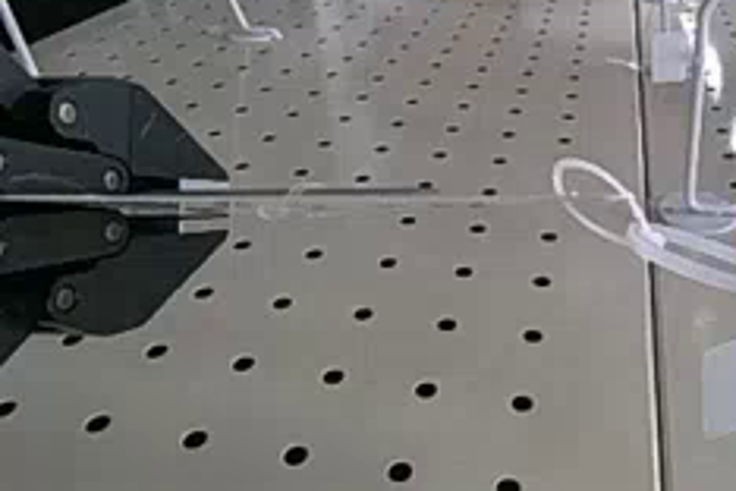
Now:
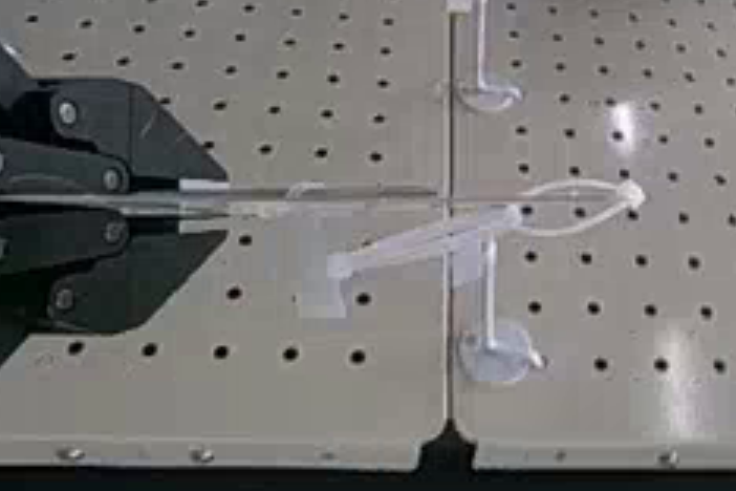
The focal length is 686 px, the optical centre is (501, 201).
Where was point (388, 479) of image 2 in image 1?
out of view
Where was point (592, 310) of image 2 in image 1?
out of view
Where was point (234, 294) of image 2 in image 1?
[297, 460]
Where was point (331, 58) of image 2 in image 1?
[489, 172]
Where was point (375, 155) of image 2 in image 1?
[540, 281]
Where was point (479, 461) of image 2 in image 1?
out of view
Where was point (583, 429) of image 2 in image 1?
out of view
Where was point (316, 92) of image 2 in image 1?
[465, 205]
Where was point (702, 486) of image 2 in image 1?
out of view
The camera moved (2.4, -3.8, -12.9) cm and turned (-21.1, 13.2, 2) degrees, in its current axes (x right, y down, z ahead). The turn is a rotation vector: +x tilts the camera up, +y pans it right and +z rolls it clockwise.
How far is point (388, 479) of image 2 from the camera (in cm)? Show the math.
Match in image 1: out of view, so can't triangulate
Depth ≈ 29.9 cm
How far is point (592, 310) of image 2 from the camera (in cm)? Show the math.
Match in image 1: out of view, so can't triangulate
Depth ≈ 33.8 cm
